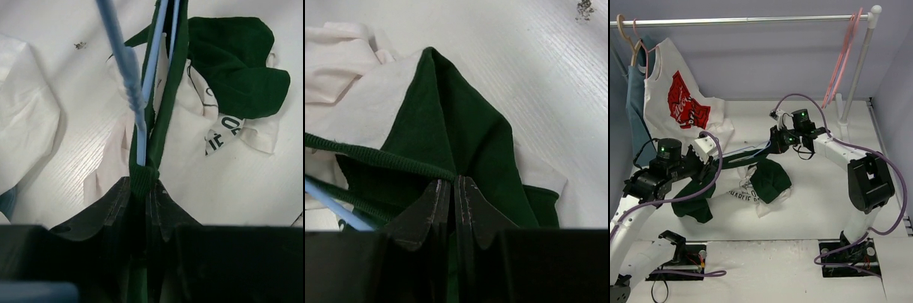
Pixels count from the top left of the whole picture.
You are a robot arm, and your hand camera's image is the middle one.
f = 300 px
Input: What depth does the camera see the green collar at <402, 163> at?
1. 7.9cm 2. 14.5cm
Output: 2. 14.5cm
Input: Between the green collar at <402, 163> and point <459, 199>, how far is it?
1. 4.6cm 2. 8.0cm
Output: 1. 4.6cm
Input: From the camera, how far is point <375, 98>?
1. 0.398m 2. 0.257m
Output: 2. 0.257m
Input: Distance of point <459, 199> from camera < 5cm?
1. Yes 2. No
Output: 2. No
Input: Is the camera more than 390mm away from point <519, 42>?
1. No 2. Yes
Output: 1. No
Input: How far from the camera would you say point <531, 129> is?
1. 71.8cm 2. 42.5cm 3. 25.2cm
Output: 3. 25.2cm
